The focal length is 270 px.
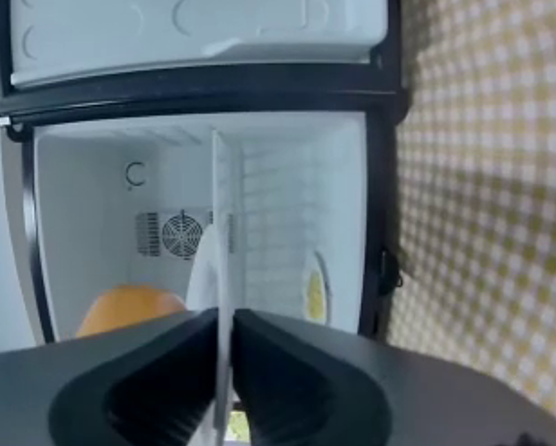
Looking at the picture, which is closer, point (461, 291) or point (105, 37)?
point (105, 37)

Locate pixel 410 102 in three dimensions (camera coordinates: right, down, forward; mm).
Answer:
(153, -129, 279)

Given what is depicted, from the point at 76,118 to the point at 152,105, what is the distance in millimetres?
99

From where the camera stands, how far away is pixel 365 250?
0.335 meters

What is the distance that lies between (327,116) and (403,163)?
110mm

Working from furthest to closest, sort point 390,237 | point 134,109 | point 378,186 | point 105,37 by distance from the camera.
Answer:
1. point 390,237
2. point 378,186
3. point 134,109
4. point 105,37

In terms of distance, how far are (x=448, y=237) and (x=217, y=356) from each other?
243 mm

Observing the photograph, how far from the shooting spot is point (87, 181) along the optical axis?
353 millimetres

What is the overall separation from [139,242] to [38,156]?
0.266m

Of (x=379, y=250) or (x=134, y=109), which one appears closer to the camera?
(x=134, y=109)

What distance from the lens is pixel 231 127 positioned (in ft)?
0.963

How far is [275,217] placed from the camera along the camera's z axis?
0.512 meters

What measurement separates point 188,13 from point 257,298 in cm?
48.7

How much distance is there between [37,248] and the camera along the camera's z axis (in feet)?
0.900

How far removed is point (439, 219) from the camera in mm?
265

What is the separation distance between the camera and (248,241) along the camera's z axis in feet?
1.697

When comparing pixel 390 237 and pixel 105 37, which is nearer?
pixel 105 37

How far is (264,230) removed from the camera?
515mm

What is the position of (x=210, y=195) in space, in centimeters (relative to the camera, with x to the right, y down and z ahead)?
(-12.2, -4.8, 48.4)

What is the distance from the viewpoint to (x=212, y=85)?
220 mm

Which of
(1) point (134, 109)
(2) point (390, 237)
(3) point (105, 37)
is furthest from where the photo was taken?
(2) point (390, 237)

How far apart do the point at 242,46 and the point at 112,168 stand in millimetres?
357

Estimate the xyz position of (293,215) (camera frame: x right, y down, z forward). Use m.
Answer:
(0.029, -0.013, 0.513)
